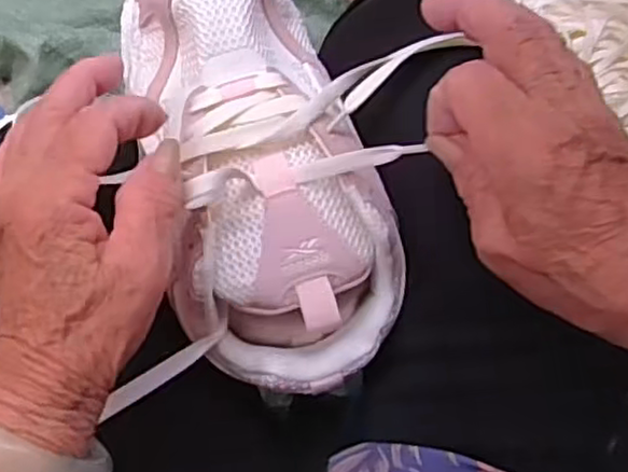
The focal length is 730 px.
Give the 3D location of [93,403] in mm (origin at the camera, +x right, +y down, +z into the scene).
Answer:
(-77, 57, 256)

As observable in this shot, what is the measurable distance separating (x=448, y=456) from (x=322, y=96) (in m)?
0.181

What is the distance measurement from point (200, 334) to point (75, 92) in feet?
0.442

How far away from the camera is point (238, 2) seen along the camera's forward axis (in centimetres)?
33.3

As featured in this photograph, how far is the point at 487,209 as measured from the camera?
273 mm

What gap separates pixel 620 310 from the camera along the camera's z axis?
25.6 centimetres

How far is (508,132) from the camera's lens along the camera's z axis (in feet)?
0.839

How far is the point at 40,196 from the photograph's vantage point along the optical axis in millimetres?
244

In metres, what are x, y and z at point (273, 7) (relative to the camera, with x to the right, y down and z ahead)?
(-0.021, -0.115, 0.357)

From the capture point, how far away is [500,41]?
0.886ft

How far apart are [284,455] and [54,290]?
191 mm

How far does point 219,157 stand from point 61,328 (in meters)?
0.114

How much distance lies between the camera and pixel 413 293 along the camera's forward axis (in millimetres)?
373

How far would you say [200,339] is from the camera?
0.351 m

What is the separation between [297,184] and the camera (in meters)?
0.330

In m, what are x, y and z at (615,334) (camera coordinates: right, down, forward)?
(0.103, 0.033, 0.267)
